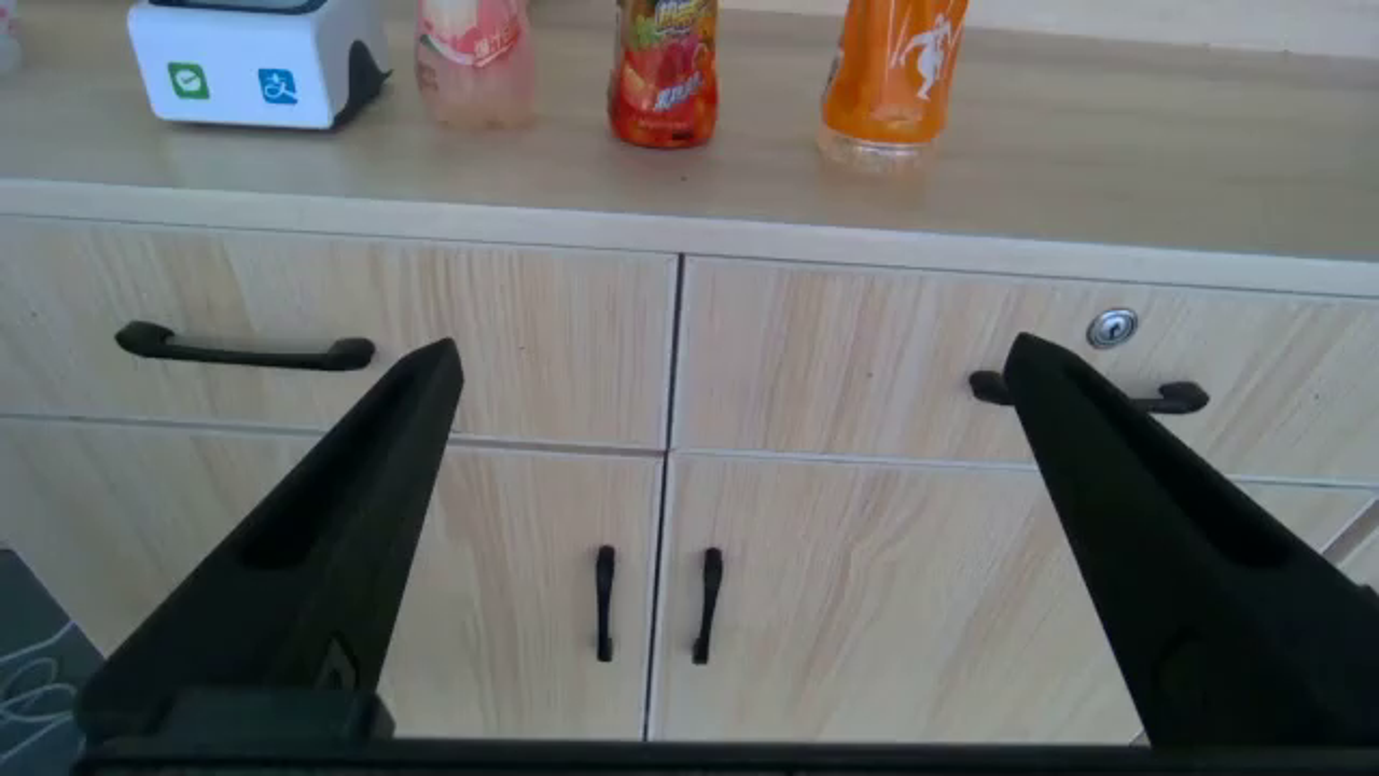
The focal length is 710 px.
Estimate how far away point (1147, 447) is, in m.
0.095
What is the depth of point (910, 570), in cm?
45.6
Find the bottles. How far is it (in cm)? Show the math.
Location: (664, 65)
Edges: (613, 74), (716, 74)
Apparent span = 716 - 613 = 103 px
True span ~ 5.1 cm
Depth = focal length * true span / apparent span = 710 * 5.1 / 103 = 35.2 cm
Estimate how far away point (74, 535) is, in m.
0.443
